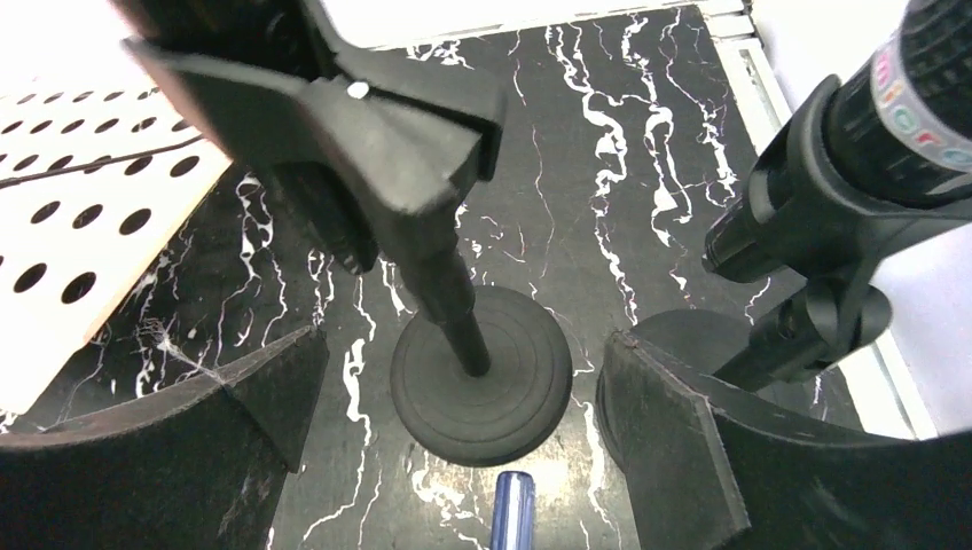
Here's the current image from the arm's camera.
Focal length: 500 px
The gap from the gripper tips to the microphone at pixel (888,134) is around 4.3 inches.
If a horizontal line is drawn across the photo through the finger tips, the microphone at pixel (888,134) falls above it.
